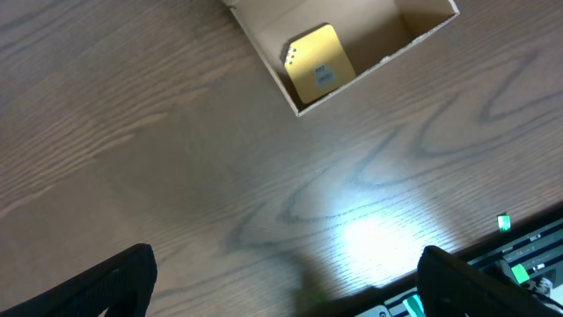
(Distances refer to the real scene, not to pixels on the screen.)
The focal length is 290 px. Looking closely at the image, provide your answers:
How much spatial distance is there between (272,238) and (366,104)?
0.776 ft

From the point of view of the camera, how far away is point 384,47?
1.257 feet

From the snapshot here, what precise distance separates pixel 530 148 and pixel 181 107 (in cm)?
48.8

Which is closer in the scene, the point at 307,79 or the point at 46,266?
the point at 307,79

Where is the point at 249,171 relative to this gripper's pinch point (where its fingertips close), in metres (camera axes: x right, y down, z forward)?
(-0.049, -0.016, 0.324)

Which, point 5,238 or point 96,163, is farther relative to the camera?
point 5,238

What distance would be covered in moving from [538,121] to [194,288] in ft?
1.80

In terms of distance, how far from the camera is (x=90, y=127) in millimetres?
431

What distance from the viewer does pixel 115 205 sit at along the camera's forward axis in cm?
44.3

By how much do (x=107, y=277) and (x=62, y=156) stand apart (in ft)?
1.56

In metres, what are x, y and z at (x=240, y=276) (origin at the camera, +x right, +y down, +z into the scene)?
(-0.066, 0.180, 0.440)

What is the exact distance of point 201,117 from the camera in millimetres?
415

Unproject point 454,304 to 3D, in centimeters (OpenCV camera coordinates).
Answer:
(4.6, 3.9, 7.6)

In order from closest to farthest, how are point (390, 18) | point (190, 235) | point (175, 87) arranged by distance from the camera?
point (390, 18)
point (175, 87)
point (190, 235)

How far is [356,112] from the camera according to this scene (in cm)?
39.6

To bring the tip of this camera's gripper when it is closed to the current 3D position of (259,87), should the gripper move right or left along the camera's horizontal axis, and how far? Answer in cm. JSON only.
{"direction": "left", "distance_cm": 3.4}

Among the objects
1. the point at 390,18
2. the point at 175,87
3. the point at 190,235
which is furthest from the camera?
the point at 190,235

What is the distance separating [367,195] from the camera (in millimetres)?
409

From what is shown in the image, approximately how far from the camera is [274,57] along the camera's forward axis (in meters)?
0.40

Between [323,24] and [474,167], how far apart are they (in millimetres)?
286

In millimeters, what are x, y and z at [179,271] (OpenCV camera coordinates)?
(-164, 177, 448)

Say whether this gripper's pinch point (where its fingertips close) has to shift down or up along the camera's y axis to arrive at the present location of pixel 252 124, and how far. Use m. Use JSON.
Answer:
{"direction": "up", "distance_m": 0.083}

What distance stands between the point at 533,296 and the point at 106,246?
627mm

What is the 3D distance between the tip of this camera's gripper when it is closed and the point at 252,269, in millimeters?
370

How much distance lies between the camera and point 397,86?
388 millimetres

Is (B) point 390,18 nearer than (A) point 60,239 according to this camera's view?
Yes

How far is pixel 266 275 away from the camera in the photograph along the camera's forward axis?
436 mm
